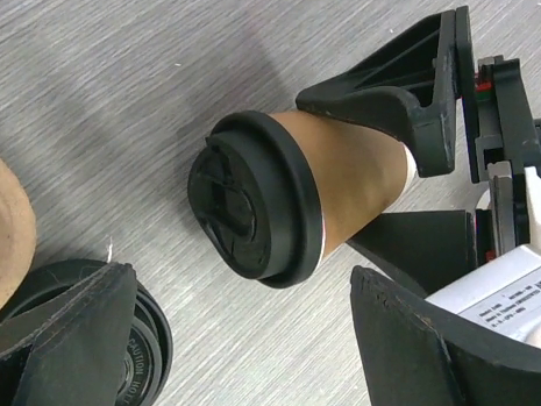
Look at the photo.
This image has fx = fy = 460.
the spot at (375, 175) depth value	8.8 in
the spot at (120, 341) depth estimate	5.1 in
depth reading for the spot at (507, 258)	5.1 in
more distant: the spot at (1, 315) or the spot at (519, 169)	the spot at (1, 315)
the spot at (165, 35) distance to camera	9.4 in
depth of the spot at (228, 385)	11.4 in
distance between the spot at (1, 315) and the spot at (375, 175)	7.1 in
